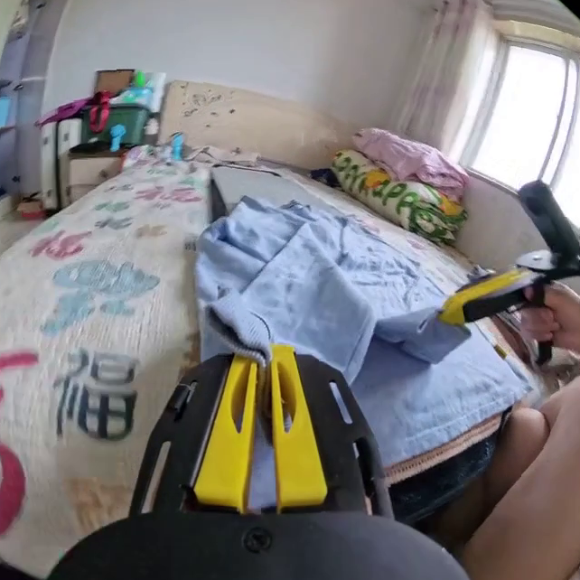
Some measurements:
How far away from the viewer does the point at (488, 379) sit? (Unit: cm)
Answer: It's roughly 35.2 centimetres from the lens.
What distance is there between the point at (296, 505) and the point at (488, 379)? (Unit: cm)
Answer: roughly 47.0 centimetres
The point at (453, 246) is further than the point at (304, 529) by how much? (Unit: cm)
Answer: 164.2 centimetres, approximately.
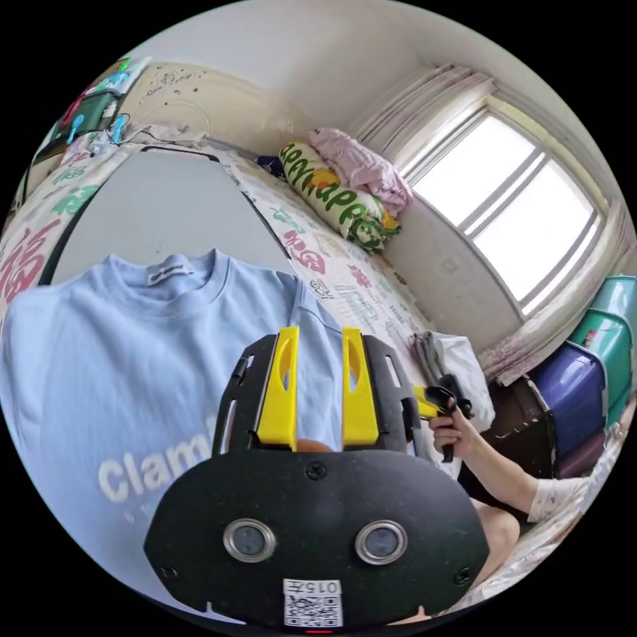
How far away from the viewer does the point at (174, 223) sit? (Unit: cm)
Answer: It's roughly 26.6 centimetres from the lens.
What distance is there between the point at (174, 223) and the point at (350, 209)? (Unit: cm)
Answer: roughly 86.6 centimetres
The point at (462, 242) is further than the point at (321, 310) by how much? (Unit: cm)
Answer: 64.7 centimetres, approximately.
